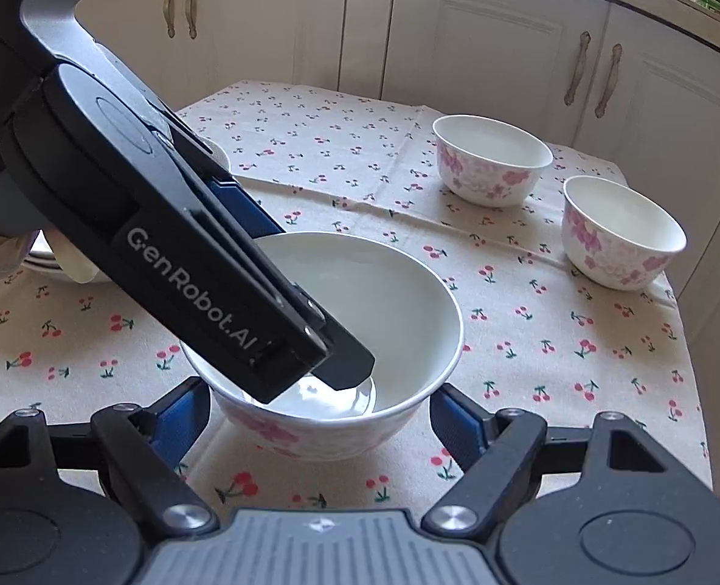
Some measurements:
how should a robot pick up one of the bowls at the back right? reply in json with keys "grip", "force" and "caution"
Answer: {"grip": "pinch the rim or hold both sides of the bowl", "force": "gentle but firm", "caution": "it may be breakable, so keep it level and don't knock it against the bowl beside it"}
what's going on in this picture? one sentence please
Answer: a dark gripper is at a white floral bowl on a table covered with a patterned cloth, with another gripper arm reaching in from the left and more dishes around.
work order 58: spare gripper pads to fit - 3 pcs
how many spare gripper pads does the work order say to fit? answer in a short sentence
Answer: the work order says to fit 3 pcs.
between the cherry-print cloth @ (549, 350) and the point at (334, 151) which is further from camera
Answer: the point at (334, 151)
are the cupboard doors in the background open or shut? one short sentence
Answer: the cupboard doors are shut.
